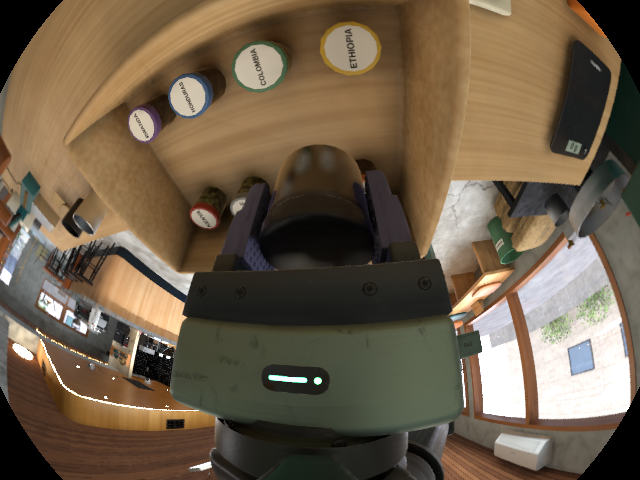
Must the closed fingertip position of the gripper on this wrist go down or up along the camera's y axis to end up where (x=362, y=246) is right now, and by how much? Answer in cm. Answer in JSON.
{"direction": "down", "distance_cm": 2.8}

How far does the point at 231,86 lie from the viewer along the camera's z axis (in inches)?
7.27

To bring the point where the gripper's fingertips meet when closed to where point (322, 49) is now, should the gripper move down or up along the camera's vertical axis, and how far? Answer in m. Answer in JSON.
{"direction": "up", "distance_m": 0.131}

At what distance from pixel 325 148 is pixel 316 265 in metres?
0.07

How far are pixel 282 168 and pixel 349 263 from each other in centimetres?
6.7

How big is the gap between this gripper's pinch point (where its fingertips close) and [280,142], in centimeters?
16.5

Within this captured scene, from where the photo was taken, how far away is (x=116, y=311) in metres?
1.84

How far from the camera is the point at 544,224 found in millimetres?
869

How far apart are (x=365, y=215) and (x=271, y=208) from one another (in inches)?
1.76

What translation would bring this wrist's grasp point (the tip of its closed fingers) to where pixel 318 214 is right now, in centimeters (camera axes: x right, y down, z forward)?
(0.0, 1.5, -4.8)

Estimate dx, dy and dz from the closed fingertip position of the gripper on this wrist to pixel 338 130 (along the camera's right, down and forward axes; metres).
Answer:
(0.023, -0.109, 0.106)

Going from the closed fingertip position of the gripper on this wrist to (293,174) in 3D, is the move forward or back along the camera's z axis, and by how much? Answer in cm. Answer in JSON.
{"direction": "back", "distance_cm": 2.6}

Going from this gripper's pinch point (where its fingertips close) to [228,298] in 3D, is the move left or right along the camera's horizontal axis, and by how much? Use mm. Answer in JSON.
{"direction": "left", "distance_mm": 31}

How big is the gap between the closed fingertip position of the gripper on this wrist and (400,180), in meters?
0.21

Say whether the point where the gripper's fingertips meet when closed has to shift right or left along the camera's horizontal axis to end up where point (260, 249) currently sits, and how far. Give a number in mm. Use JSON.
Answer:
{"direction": "left", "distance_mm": 29}

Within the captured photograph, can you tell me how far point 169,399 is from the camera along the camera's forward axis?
2.64 metres

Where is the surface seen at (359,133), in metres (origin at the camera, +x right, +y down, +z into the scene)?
(0.049, -0.132, 0.237)

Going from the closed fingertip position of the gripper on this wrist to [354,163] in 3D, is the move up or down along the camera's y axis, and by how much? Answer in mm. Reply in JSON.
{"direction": "up", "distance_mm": 22}

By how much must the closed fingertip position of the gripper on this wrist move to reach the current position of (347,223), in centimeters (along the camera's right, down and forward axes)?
(1.2, 1.8, -4.4)

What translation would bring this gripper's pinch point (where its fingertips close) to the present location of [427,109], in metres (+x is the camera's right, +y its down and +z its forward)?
(0.093, -0.088, 0.014)
